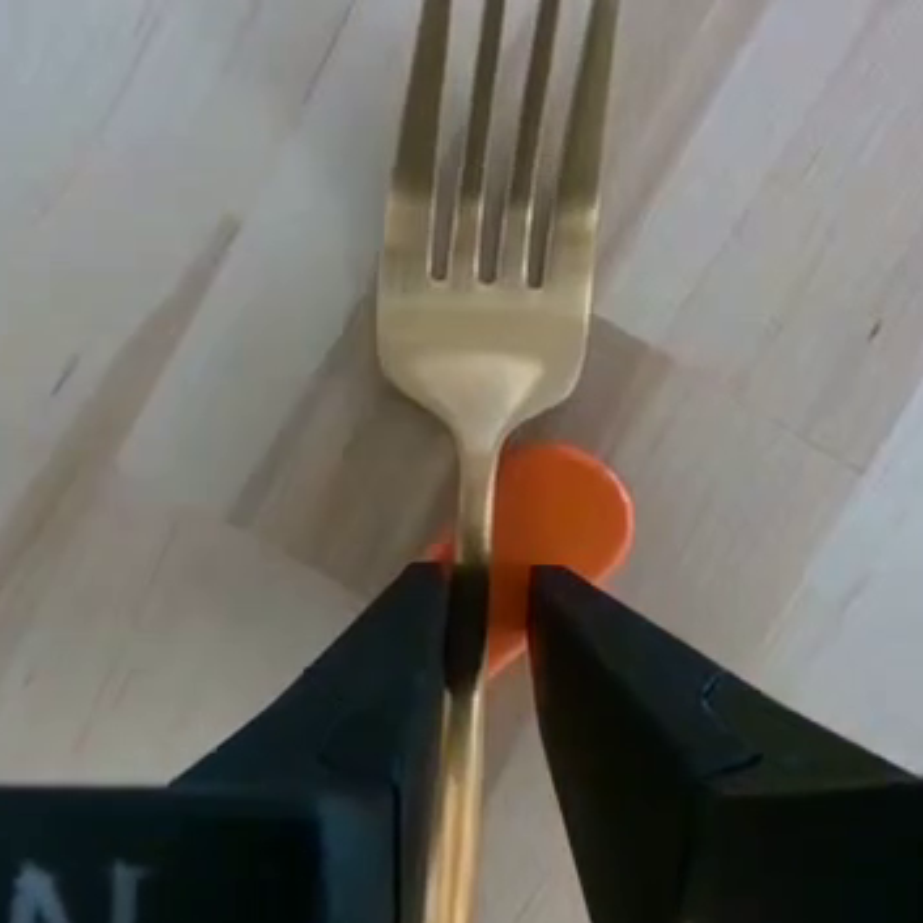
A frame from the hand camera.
(1) how far is the gold fork seen at (487, 288) in front of gripper along the direction its pointing
Solution: 0.009 m.
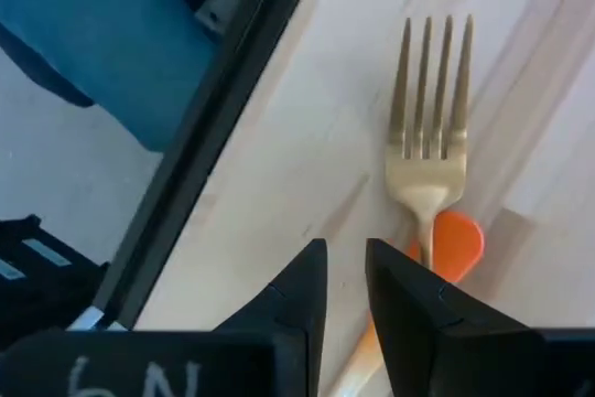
(2) how far is the gold fork seen at (426, 176) in front of gripper along the direction its pointing
Solution: 0.021 m.
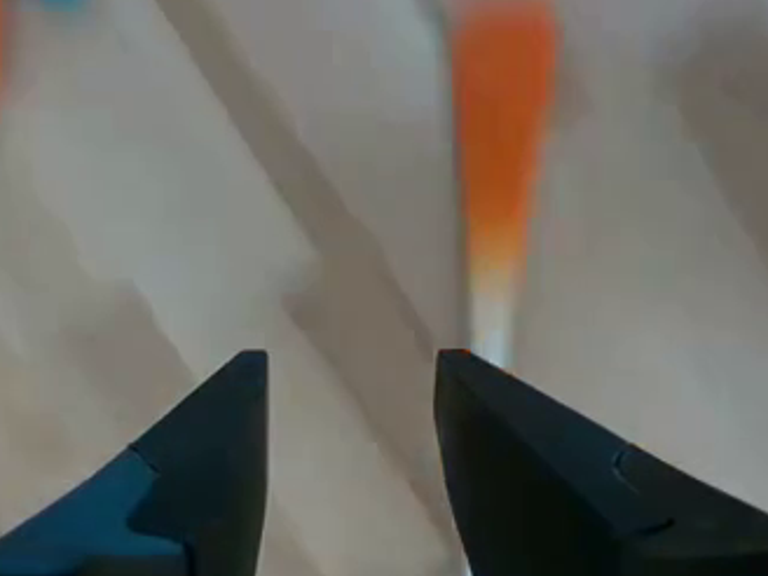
(3) how far is the orange-handled fork seen at (499, 148) in front of gripper along the direction its pointing
Solution: 0.041 m.
